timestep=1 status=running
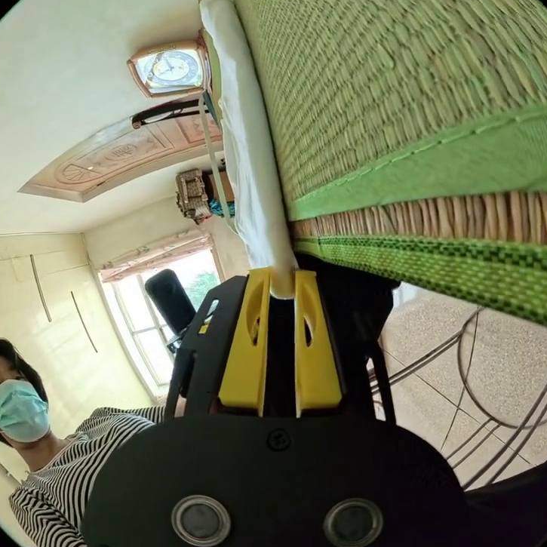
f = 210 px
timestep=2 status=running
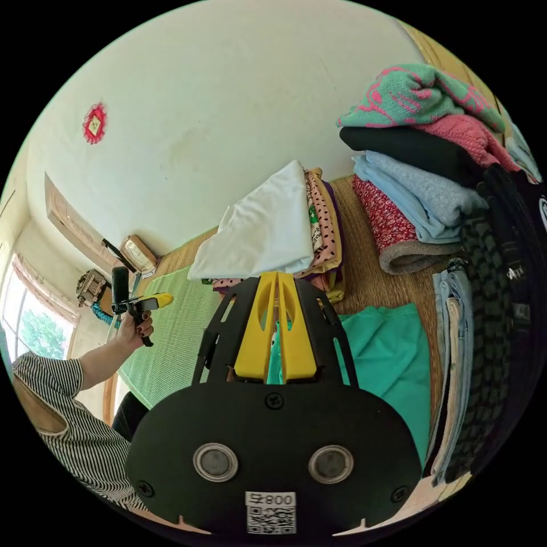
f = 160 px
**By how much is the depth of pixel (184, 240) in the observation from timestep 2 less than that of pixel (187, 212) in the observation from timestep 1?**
1.66 m

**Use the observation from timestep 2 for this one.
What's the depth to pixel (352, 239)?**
About 0.45 m

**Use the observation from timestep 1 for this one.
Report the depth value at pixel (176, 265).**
About 3.68 m

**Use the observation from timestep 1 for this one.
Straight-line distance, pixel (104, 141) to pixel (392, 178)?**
About 2.36 m

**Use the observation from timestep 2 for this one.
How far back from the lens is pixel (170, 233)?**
About 1.02 m

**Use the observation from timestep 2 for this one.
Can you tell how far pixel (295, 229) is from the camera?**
About 0.31 m

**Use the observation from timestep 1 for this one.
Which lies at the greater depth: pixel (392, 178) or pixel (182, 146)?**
Pixel (182, 146)

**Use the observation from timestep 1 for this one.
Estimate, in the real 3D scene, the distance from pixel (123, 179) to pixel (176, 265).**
About 1.83 m

